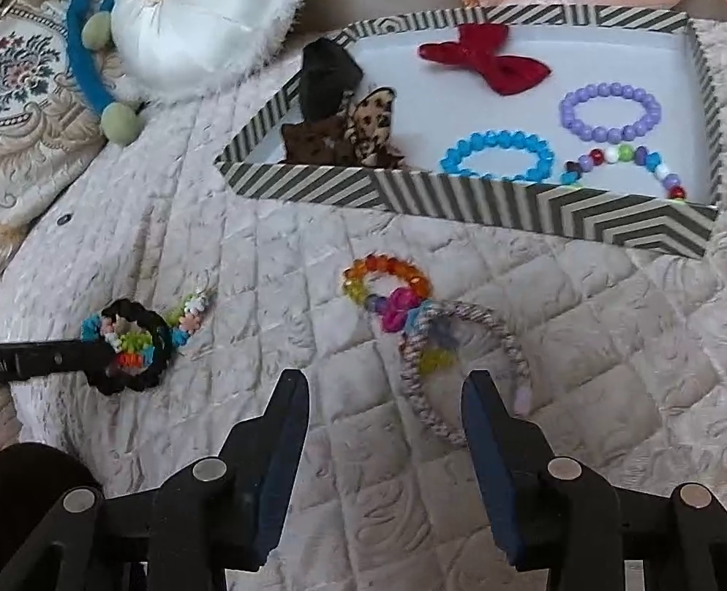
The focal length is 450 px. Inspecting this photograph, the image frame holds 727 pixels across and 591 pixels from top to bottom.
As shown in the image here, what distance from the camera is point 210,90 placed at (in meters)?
0.526

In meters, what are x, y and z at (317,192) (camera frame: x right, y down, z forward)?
(-0.030, -0.066, 0.285)

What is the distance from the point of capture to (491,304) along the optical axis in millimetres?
205

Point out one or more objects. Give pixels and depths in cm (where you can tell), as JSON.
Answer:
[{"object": "multicolour bead bracelet", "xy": [385, 280]}, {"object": "red bow", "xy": [488, 57], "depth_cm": 30.3}, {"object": "striped tray", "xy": [520, 205], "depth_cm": 20.6}, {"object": "woven grey bangle", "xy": [510, 343]}]

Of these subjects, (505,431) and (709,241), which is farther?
(709,241)

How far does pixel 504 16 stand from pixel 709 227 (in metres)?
0.276

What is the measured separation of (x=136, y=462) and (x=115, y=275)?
0.184 metres

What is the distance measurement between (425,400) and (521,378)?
0.137 feet

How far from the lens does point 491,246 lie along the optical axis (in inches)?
8.91

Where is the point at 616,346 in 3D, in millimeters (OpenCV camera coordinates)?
(106, 23, 169)

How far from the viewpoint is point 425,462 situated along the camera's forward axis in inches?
6.71

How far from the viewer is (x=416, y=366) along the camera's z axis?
194 mm

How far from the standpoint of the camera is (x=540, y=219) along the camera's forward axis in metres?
0.208

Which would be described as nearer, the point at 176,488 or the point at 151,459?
the point at 176,488

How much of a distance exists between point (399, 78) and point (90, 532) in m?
0.389

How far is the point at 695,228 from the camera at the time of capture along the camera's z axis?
0.159 meters

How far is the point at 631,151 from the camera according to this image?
215 millimetres

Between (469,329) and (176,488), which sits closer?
(176,488)
